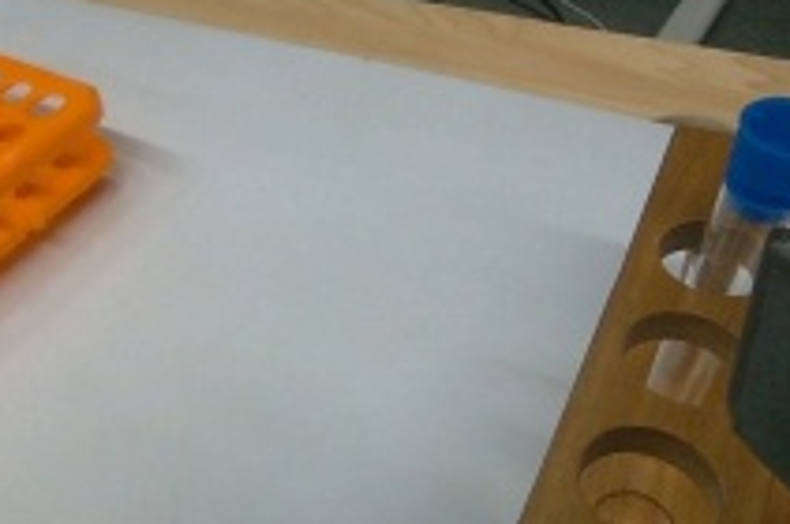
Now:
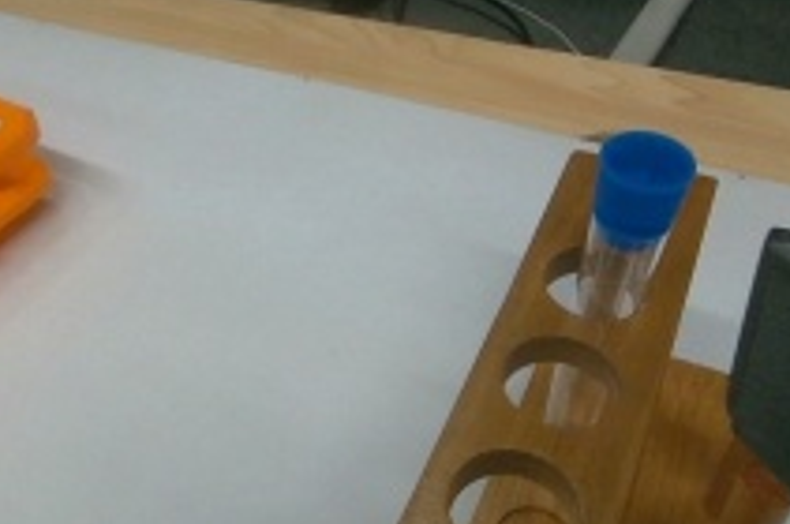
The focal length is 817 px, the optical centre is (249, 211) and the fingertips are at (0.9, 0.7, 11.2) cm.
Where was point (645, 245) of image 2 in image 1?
[781, 216]
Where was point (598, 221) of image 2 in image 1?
[729, 191]
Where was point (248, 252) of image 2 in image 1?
[317, 233]
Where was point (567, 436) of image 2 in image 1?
[698, 412]
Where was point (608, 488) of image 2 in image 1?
[748, 466]
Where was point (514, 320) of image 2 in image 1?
[631, 294]
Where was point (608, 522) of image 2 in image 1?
[752, 500]
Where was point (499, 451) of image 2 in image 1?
[627, 427]
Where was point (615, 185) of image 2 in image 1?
[760, 152]
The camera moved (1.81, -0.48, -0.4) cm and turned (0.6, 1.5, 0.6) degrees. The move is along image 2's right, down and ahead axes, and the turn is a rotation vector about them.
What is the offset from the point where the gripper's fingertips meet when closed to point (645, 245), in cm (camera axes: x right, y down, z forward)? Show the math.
Same point in image 1: (781, 216)
Lens distortion: small
Corrected for the turn = (781, 216) rotated by (-0.6, -1.5, -0.6) degrees = (751, 219)
Parallax in x = 751 - 645 = 106 px
Pixels from centre = 751 - 249 = 502 px
Depth = (focal length * move right - pixels from centre * move ahead) / parallax = (817 * 1.81 - 502 * (-0.4)) / 106 = (1478.77 - (-200.8)) / 106 = 1679.57 / 106 = 15.8 cm
Right of the camera = (x - centre x) * depth / focal length = (645 - 249) * 15.8 / 817 = 7.7 cm
Down from the camera = (y - centre y) * depth / focal length = (245 - 211) * 15.8 / 817 = 0.7 cm
From the fingertips = (right, down, depth) - fingertips = (7.7, 0.7, 15.8) - (0.9, 0.7, 11.2) = (6.8, 0.0, 4.6) cm
Between the fingers? no
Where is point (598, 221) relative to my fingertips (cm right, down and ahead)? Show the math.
Same point in image 1: (729, 191)
Lens distortion: small
Corrected for the turn = (729, 191) rotated by (-0.6, -1.5, -0.6) degrees = (700, 195)
Parallax in x = 700 - 598 = 102 px
Pixels from centre = 700 - 249 = 451 px
Depth = (focal length * move right - pixels from centre * move ahead) / parallax = (817 * 1.81 - 451 * (-0.4)) / 102 = (1478.77 - (-180.4)) / 102 = 1659.17 / 102 = 16.3 cm
Right of the camera = (x - centre x) * depth / focal length = (598 - 249) * 16.3 / 817 = 7.0 cm
Down from the camera = (y - centre y) * depth / focal length = (221 - 211) * 16.3 / 817 = 0.2 cm
From the fingertips = (right, down, depth) - fingertips = (7.0, 0.2, 16.3) - (0.9, 0.7, 11.2) = (6.1, -0.5, 5.1) cm
Between the fingers? no
